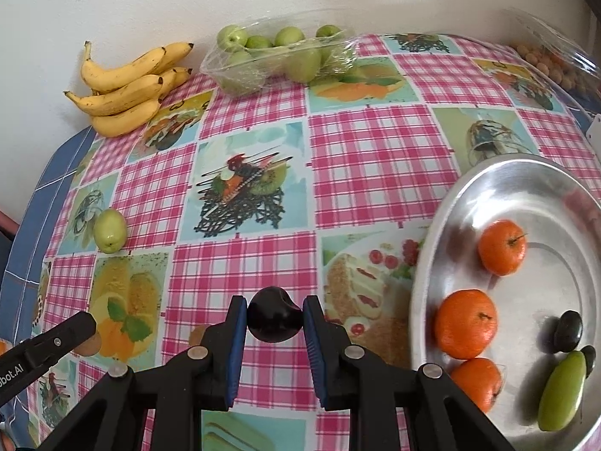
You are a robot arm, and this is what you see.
open gripper how much for the dark plum @ column 274, row 317 in cm? Digits only.
2.5
What's the camera depth reading for the metal tray @ column 422, row 284 in cm? Digits only.
12.0
Estimate depth: the dark plum @ column 274, row 317. (in cm) Digits only.
11.6
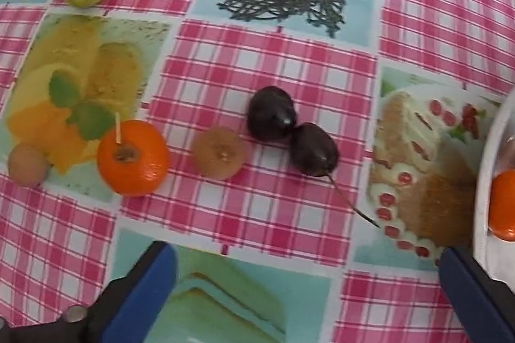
What's the camera depth reading for the round tan fruit @ column 220, row 152 in cm? Digits only.
14.8
Estimate depth: the checked tablecloth @ column 245, row 71. (in cm) Digits only.
18.3
